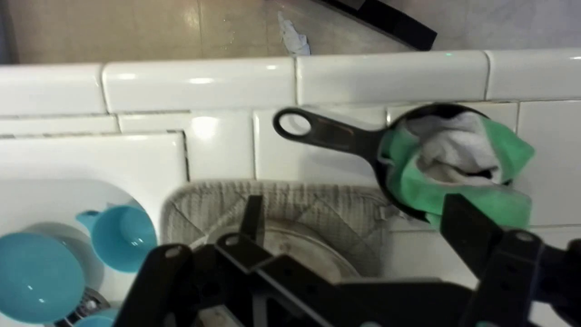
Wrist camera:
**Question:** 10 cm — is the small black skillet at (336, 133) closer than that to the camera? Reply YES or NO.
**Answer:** NO.

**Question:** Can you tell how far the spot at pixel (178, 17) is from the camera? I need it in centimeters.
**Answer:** ~116.7 cm.

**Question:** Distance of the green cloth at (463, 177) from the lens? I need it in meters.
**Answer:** ~0.250 m.

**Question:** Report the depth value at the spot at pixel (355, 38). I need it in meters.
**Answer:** ~1.170 m.

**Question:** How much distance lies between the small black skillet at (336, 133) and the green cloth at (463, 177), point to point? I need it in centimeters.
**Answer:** ~10.2 cm.

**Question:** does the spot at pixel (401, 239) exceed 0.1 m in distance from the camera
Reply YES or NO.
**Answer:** YES.

